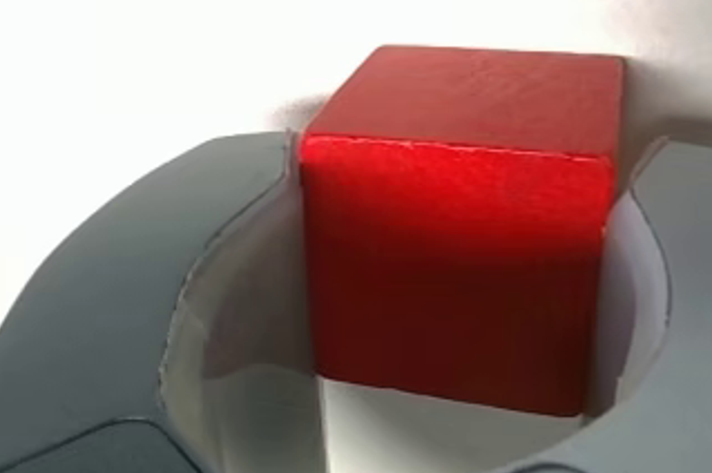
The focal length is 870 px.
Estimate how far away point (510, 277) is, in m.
0.11
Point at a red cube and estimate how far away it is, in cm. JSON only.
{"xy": [460, 253], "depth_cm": 11.1}
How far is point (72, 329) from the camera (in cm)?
8.8
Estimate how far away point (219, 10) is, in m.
0.15
